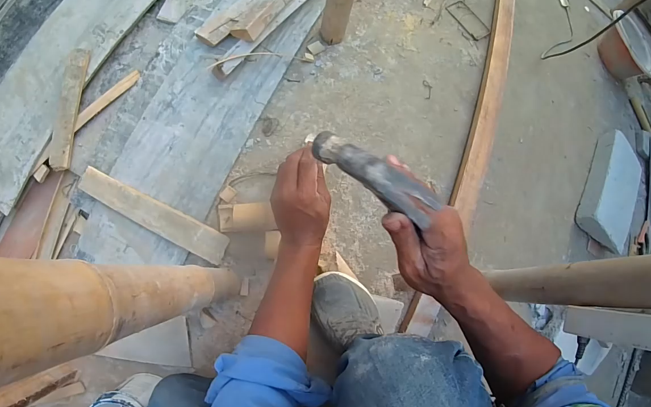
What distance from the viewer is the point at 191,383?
0.491 metres

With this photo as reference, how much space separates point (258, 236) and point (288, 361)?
0.397 m

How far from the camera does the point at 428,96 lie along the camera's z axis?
873mm

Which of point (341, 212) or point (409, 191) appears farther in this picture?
point (341, 212)

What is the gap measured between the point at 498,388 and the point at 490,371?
0.111 feet

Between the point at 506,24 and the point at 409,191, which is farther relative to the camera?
the point at 506,24

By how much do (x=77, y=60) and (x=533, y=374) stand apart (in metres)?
1.025

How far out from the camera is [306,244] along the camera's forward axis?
18.46 inches

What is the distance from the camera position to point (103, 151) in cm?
67.2

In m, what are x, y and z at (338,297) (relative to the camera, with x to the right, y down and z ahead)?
(0.024, 0.167, 0.609)

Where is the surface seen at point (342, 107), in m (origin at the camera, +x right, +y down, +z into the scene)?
(0.044, -0.233, 0.830)

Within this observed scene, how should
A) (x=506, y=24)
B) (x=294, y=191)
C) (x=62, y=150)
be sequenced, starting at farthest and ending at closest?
(x=506, y=24)
(x=62, y=150)
(x=294, y=191)

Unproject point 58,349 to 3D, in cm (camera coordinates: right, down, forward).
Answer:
(-12.5, 7.1, 12.0)

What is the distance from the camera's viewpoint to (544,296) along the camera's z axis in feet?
1.491

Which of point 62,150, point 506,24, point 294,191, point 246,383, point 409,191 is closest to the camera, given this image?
point 409,191

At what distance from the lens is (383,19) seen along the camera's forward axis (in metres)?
0.892

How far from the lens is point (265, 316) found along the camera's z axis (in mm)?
419

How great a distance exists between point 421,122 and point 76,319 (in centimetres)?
85.1

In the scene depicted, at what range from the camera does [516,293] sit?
1.787 feet

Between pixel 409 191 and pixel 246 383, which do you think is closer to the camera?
pixel 409 191

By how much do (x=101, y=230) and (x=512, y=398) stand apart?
2.666ft

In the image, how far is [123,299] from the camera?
0.649 ft

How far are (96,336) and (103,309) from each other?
0.018m
